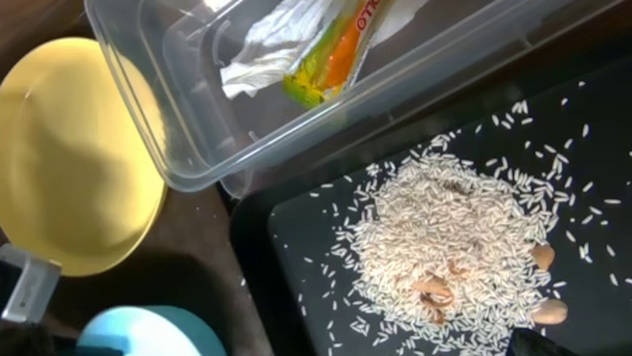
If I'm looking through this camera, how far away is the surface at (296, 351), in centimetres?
Around 30.4 centimetres.
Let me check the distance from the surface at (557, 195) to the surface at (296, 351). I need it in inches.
Around 7.3 inches.
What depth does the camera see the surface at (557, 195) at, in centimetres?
Around 26.4 centimetres.
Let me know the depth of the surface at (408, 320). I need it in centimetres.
Around 28.6 centimetres.
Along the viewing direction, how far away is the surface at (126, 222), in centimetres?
Around 34.1 centimetres.
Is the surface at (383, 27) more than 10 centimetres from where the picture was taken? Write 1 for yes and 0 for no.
1
